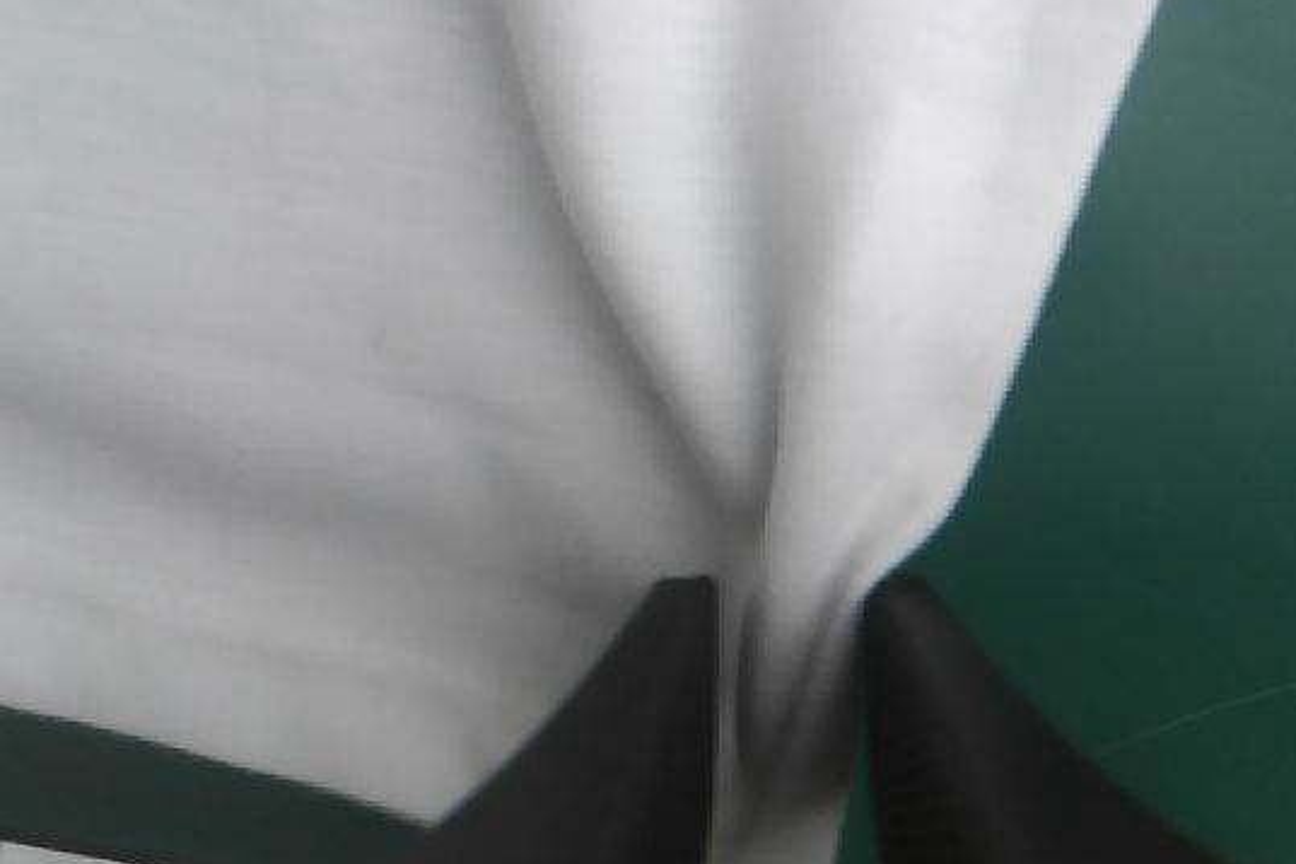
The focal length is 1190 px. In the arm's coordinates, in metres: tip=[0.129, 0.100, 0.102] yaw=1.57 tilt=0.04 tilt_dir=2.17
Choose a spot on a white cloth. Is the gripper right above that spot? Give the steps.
White cloth: pixel (527, 223)
Going straight down, the gripper lands at: (780, 623)
Gap right in the image ≈ -0.029 m
Gap up in the image ≈ 0.040 m
Image right, in the arm's axes = (cos(yaw), sin(yaw)) = (cos(1.57), sin(1.57)) = (0.001, 1.000)
Image up, in the arm's axes = (-sin(yaw), cos(yaw)) = (-1.000, 0.001)
Move = gap right × image right + gap up × image up = -0.029 × (0.001, 1.000) + 0.040 × (-1.000, 0.001) = (-0.040, -0.029) m
Target = tip + move = (0.129, 0.100) + (-0.040, -0.029) = (0.089, 0.071) m
Distance to move = √((-0.040)² + (-0.029)²) = 0.049 m
Lined up (within 0.02 m)? 0.049 ≥ 0.02, so no
